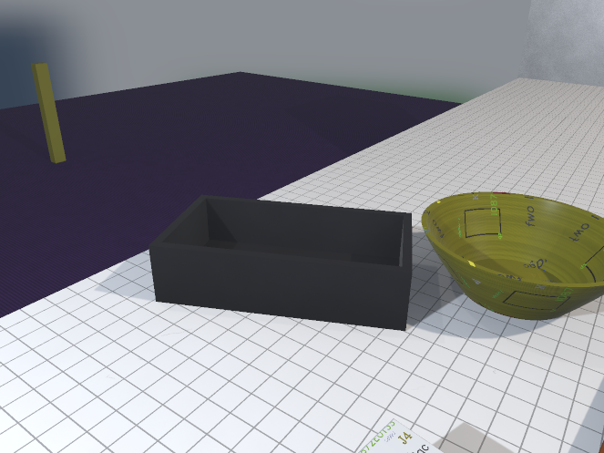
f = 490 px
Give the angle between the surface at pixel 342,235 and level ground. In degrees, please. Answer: 90
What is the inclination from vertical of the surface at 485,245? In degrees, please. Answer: 37
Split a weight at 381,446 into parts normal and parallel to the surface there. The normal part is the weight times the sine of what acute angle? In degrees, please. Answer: 90
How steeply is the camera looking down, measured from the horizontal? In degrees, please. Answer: 26
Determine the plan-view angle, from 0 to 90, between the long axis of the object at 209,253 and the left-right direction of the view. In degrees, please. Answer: 12
